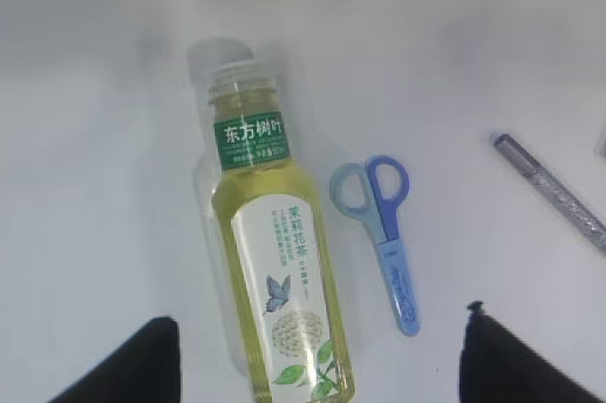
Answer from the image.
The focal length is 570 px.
Prompt: Is the gap between the fingertips and the bottle smaller than 150 millimetres?
Response: no

Prompt: How far to the side of the end effector does the scissors lie? Reply in plain English.
Response: 39 millimetres right to line up with the scissors.

Prompt: How far left or right should I steer the arm to line up with the silver glitter glue stick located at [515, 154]? Reply in plain English.
Response: Roughly 134 millimetres right for the silver glitter glue stick.

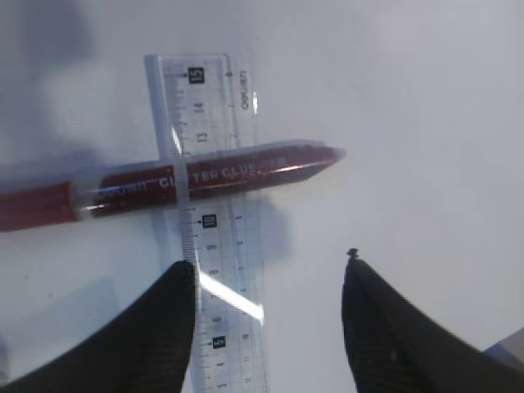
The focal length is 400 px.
Prompt: Is the gap between the fingertips and the red glitter glue pen smaller than 83 millimetres?
Response: yes

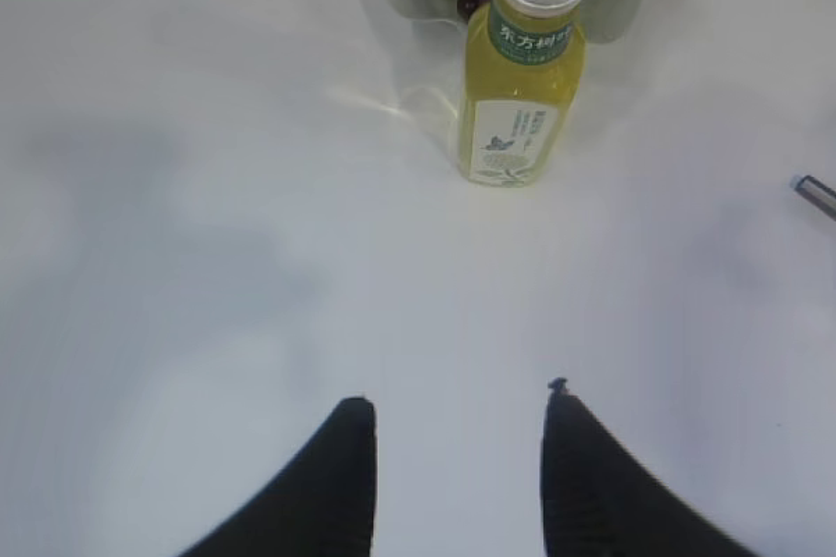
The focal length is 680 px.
Prompt: Is the gap between the fingertips and the bottle located at [524, 55] smaller than 100 millimetres?
Response: no

